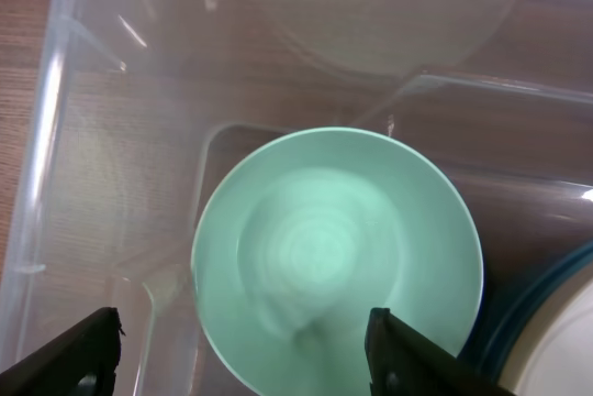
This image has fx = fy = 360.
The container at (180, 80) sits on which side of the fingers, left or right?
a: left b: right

a: left

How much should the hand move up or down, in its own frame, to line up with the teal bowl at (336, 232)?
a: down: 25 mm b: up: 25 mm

a: down: 25 mm

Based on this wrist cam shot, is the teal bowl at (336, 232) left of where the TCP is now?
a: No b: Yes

a: No

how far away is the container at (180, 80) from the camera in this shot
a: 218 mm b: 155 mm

a: 218 mm

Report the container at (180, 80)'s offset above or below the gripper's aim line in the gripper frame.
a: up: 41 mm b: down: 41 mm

a: up: 41 mm

